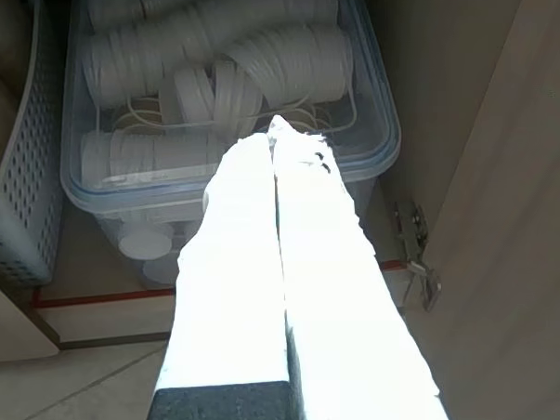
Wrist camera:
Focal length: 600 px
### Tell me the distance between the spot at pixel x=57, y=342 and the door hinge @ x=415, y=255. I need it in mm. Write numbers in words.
four hundred twelve millimetres

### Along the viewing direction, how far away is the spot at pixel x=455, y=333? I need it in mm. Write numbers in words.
five hundred sixty-five millimetres

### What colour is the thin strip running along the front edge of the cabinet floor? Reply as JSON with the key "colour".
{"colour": "red"}

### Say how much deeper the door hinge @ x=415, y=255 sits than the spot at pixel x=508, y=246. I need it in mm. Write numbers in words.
one hundred ninety-two millimetres

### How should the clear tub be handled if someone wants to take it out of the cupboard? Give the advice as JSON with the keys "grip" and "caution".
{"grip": "hold it securely by the rim or both sides and keep it level", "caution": "slide it out slowly so it doesn't catch on the basket beside it or the door hinge"}

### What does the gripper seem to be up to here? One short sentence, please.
It seems to be reaching into an open cupboard towards a storage tub.

